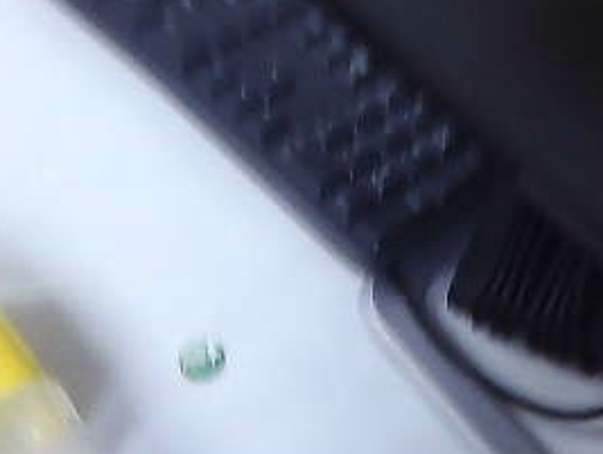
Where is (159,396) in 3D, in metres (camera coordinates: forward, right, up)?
(0.431, -0.056, -0.067)

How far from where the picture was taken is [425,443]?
412mm

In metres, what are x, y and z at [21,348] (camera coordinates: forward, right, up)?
(0.389, -0.099, -0.043)

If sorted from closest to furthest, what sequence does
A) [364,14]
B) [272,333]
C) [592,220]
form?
[592,220]
[364,14]
[272,333]

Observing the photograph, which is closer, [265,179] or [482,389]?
[482,389]

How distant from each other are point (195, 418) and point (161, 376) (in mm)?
25

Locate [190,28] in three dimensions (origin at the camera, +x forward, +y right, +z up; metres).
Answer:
(0.519, -0.056, 0.100)

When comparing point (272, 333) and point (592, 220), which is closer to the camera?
point (592, 220)

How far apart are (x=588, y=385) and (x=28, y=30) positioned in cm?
34.2

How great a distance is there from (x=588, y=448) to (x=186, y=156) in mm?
229

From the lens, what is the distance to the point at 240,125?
48.1cm

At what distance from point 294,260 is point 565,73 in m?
0.182

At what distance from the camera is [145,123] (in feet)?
1.697

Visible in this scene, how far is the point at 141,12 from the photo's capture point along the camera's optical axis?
1.731 ft

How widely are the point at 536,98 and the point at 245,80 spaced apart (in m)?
0.192

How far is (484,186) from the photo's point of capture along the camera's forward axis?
0.452 meters

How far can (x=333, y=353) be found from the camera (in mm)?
437

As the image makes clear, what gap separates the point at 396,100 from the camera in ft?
1.587

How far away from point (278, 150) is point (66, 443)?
157mm

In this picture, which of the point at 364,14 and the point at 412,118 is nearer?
the point at 364,14

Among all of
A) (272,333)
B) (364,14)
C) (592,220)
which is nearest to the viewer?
(592,220)

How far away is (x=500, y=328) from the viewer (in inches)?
16.80

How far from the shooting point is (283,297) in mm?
455
